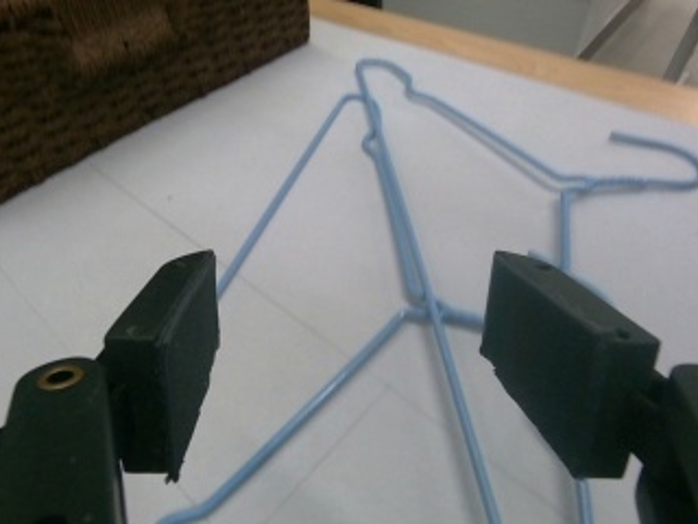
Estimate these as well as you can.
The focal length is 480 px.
Estimate the camera's range to the spot at pixel (566, 457). (in cm) Number only.
Answer:
8.0
Is the spot at pixel (203, 38) nearer the camera than the spot at pixel (417, 173) is?
Answer:
No
For this image, is the camera closer to the spot at pixel (321, 348) or not, when compared with the basket at (11, 99)?
Answer:
Yes
Which has more distance from the camera: the spot at pixel (46, 359) or the spot at pixel (251, 97)?
Answer:
spot at pixel (251, 97)
How far does the camera sit from the spot at pixel (18, 282)? (in cm) Number only.
Answer:
26.2
Q: distance between the spot at pixel (18, 282) and the spot at pixel (203, 38)? (in cm) Number only.
Answer:
23.6
how far between the basket at (11, 99) and the spot at pixel (251, 97)
(in cm) Number only.
Answer:
17.8
